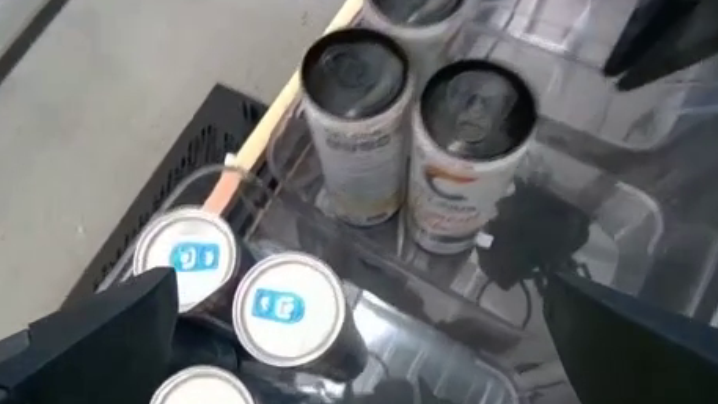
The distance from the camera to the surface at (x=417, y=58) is 27.4 cm.
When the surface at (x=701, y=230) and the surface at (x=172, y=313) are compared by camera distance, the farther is the surface at (x=701, y=230).
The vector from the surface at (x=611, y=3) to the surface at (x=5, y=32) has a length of 177.5 cm.
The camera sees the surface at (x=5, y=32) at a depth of 154.2 cm.
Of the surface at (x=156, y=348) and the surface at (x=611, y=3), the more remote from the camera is the surface at (x=611, y=3).
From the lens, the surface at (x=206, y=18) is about 149.8 cm away.
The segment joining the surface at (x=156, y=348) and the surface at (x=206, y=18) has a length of 157.7 cm.
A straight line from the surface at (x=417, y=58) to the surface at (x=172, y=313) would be 21.1 cm long.
